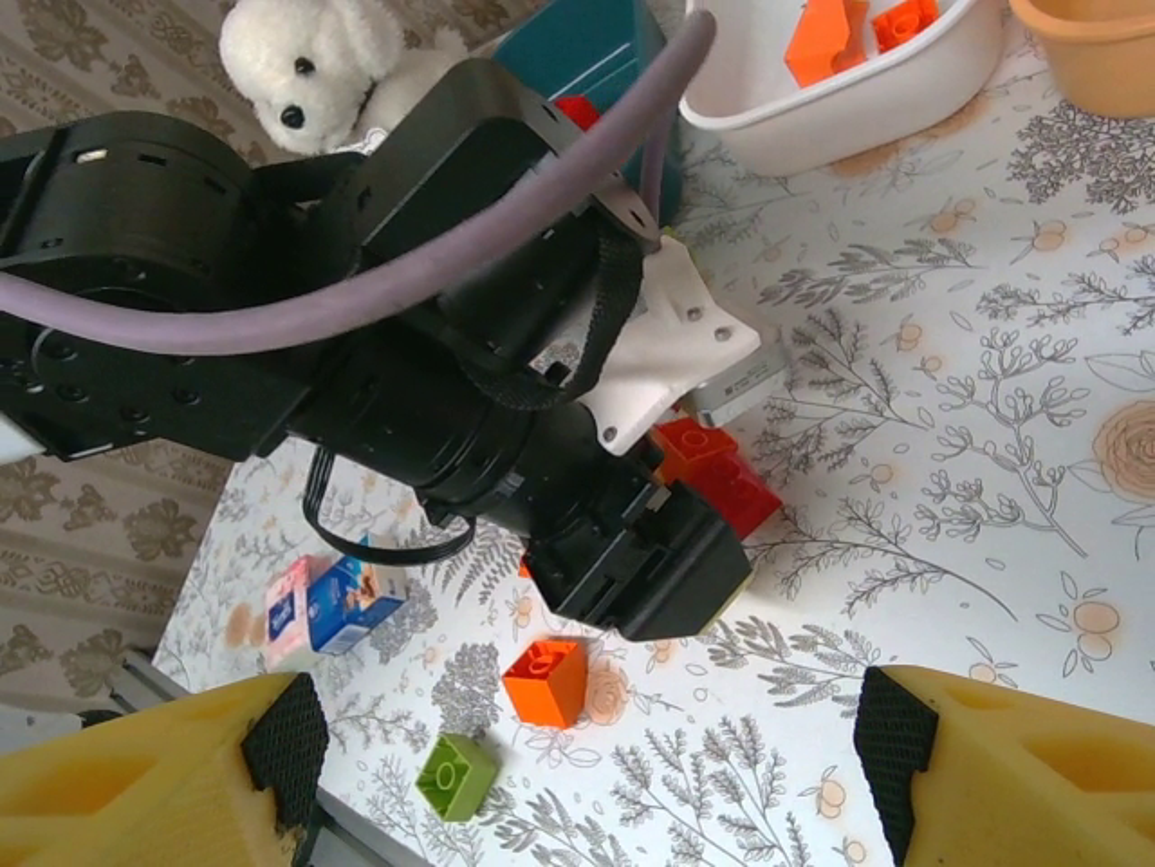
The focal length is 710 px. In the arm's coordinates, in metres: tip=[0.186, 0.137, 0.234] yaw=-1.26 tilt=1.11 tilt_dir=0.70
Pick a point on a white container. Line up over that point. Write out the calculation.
White container: at (780, 127)
Where the gripper would land: (980, 785)
Offset right in the picture ≈ 0.002 m
Offset up in the picture ≈ 0.302 m
Picture right, in the arm's axes = (cos(yaw), sin(yaw)) = (cos(-1.26), sin(-1.26)) = (0.306, -0.952)
Picture up, in the arm's axes = (-sin(yaw), cos(yaw)) = (0.952, 0.306)
Move = offset right * picture right + offset up * picture up = 0.002 * (0.306, -0.952) + 0.302 * (0.952, 0.306) = (0.288, 0.091) m
Goal = tip + move = (0.186, 0.137) + (0.288, 0.091) = (0.474, 0.228) m
Length of the move = sqrt(0.288^2 + 0.091^2) = 0.302 m
Already lined up (within 0.02 m)? 0.302 >= 0.02, so no
